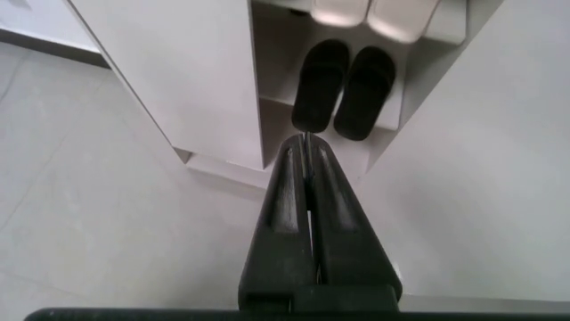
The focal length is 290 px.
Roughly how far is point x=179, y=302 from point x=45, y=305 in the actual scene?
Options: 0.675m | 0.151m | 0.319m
0.319m
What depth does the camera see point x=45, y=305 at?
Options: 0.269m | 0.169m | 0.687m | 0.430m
0.687m
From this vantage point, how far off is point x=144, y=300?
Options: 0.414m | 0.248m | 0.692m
0.692m
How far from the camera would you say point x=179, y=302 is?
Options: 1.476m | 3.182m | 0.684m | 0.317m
0.684m
